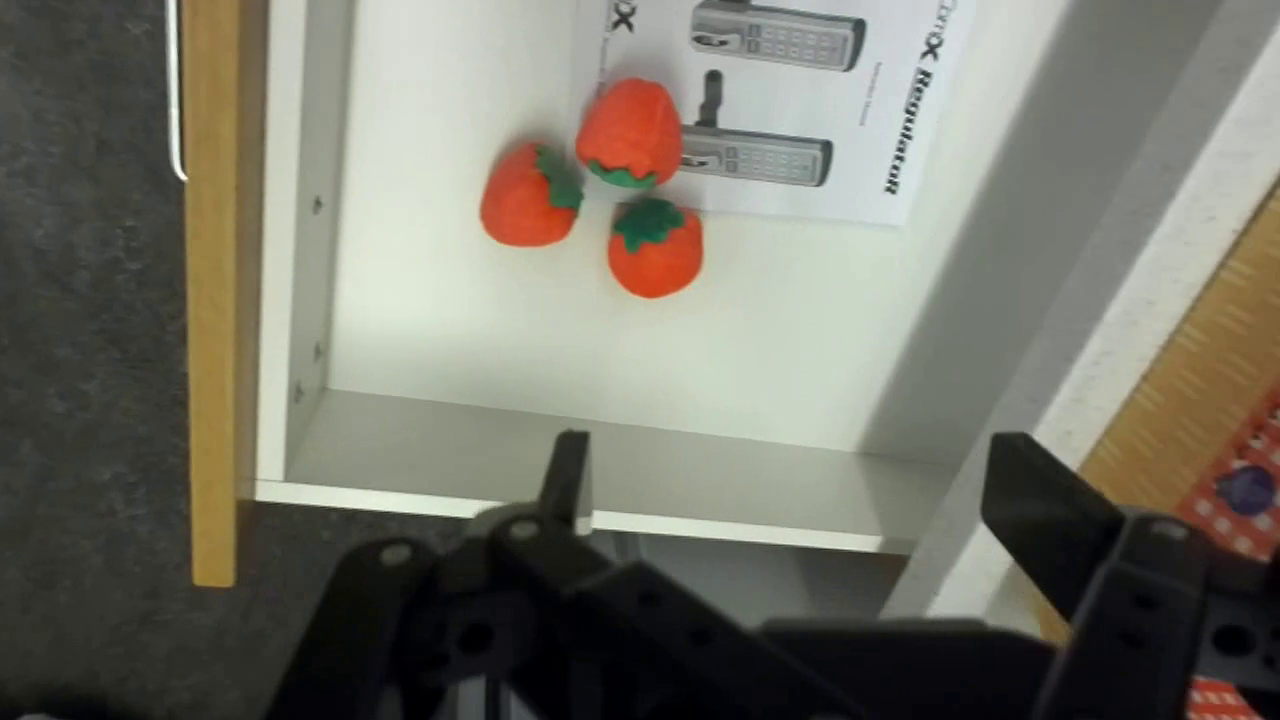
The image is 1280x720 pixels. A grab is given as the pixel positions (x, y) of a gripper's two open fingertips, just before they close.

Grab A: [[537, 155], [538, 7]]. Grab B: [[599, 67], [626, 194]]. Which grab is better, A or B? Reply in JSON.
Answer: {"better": "B", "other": "misses"}

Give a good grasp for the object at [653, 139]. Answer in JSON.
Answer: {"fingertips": [[615, 64], [632, 192]]}

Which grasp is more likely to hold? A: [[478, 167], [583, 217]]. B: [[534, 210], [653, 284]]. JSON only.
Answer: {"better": "A", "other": "finger_hits_object"}

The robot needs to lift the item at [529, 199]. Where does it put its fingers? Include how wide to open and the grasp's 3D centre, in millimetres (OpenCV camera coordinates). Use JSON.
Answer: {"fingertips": [[461, 190], [599, 200]], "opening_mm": 70, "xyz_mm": [-57, -86, 379]}

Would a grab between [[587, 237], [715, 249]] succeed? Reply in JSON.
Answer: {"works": true}

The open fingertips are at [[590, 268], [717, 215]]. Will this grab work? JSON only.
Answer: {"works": true}

